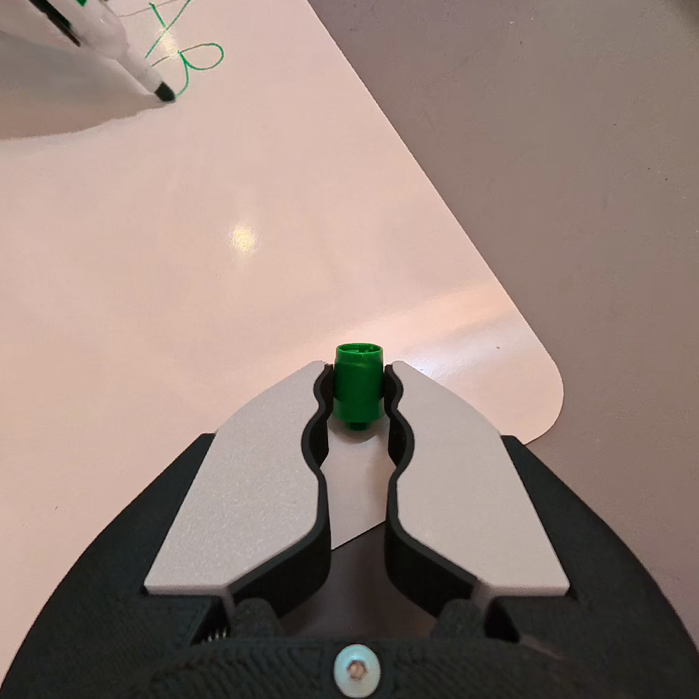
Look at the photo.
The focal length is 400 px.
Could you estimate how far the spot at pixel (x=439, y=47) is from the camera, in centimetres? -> about 21.8 centimetres
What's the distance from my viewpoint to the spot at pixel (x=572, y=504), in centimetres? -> about 7.4 centimetres
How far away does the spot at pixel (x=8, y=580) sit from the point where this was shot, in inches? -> about 5.0 inches
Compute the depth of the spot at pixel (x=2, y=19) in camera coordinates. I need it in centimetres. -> about 16.6 centimetres
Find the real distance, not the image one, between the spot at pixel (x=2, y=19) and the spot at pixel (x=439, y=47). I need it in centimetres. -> about 18.3 centimetres
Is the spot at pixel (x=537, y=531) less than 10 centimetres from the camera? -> yep
